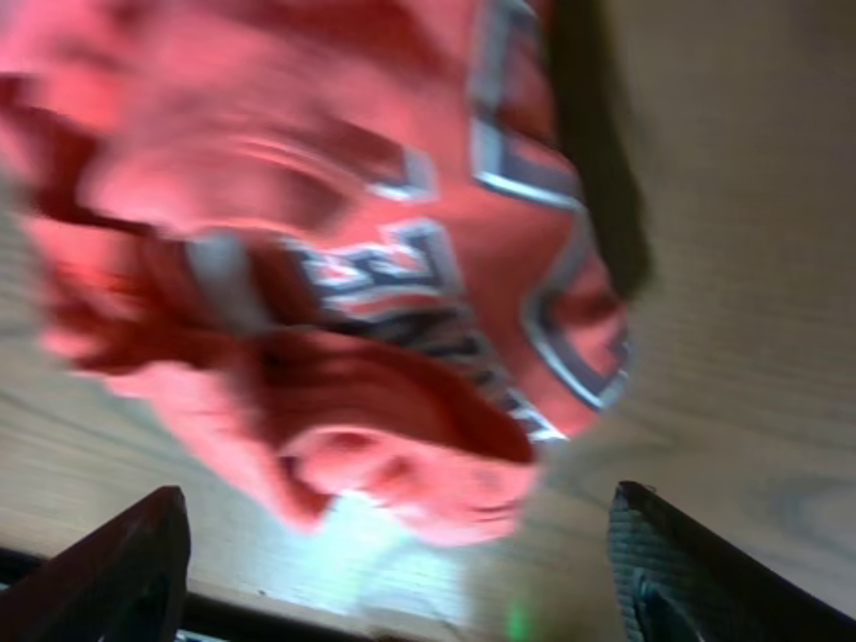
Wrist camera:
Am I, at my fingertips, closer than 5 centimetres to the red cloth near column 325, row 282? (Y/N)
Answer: N
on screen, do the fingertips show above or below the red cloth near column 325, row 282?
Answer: below
